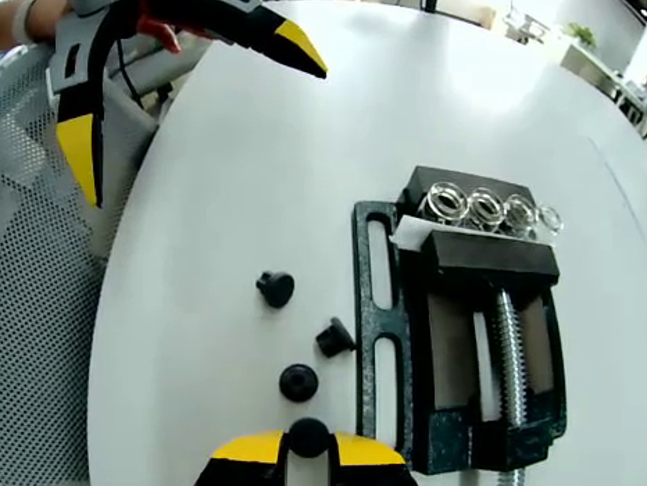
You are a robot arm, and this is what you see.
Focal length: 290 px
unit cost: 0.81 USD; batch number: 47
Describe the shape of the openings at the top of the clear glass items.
The openings are round.

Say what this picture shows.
A gripper with black and yellow fingers holds a black stopper over a white table, with more loose stoppers and a black vise holding a row of clear glass vials nearby.

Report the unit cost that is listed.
The unit cost is 0.81 USD.

Estimate the extra distance from the camera to the point at (90,236) compared with the point at (218,429). Give it in m. Roughly is fine.
0.07

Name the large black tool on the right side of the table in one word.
Vise

